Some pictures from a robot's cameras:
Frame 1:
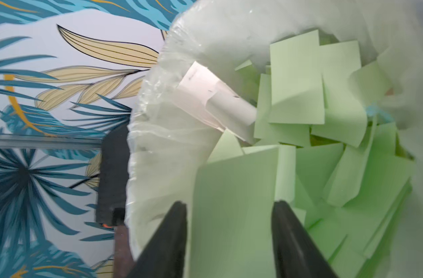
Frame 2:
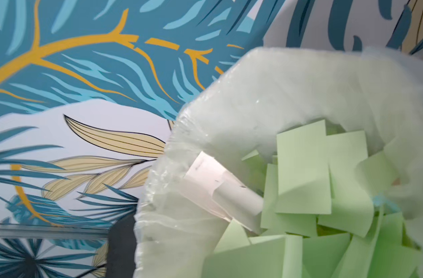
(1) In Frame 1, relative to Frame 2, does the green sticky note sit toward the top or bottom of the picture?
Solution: top
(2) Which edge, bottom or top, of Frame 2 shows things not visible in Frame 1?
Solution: top
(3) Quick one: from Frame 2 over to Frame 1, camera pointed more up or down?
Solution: down
